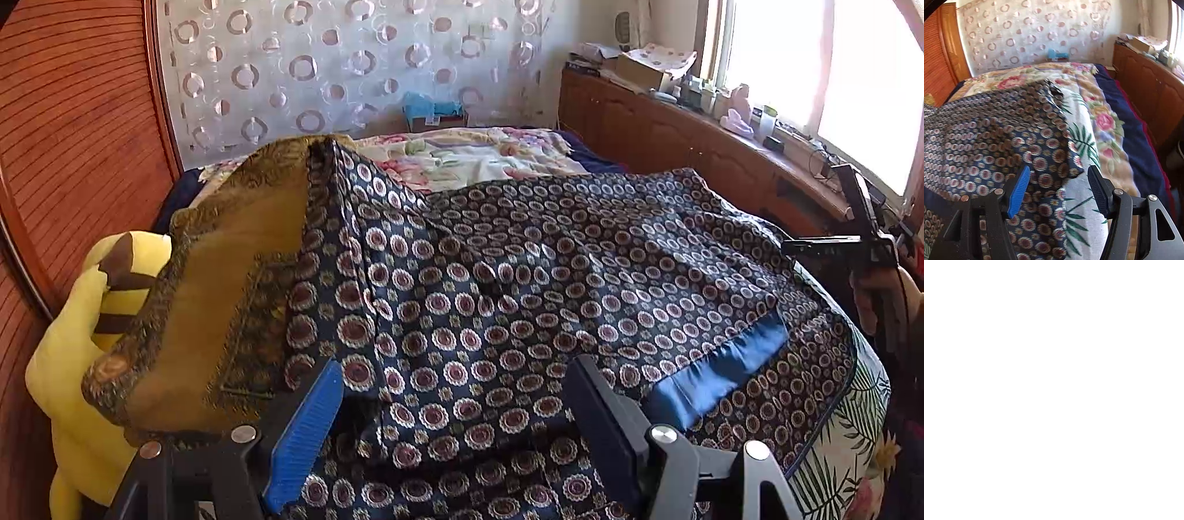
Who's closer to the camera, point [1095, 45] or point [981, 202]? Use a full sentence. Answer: Comparing how far point [1095, 45] and point [981, 202] are from the camera, the nearer is point [981, 202].
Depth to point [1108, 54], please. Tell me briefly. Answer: Measured from the camera, point [1108, 54] is 1.56 m away.
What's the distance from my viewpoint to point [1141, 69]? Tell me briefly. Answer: By my estimate, point [1141, 69] is 0.96 m from the camera.
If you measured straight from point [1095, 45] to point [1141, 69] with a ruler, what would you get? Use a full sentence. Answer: A string stretched from point [1095, 45] to point [1141, 69] would measure 0.87 m.
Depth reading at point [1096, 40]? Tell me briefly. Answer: The camera depth at point [1096, 40] is 1.43 m.
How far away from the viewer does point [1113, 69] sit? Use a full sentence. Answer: From where the picture was taken, point [1113, 69] is about 1.57 m away.
